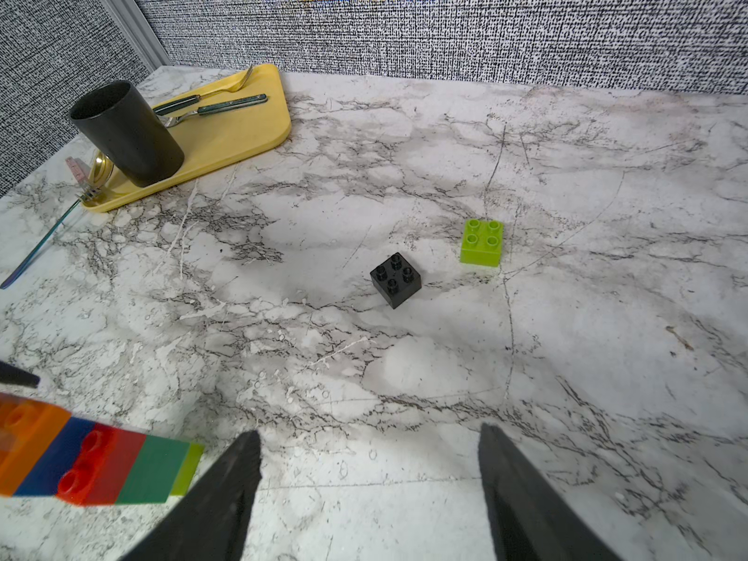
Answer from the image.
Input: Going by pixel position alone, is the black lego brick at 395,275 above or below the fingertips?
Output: above
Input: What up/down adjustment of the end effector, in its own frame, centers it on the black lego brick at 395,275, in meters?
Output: down by 0.035
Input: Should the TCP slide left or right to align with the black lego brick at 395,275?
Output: right
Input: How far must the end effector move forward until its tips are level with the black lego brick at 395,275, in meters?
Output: 0.178
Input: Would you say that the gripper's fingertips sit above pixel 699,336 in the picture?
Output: no
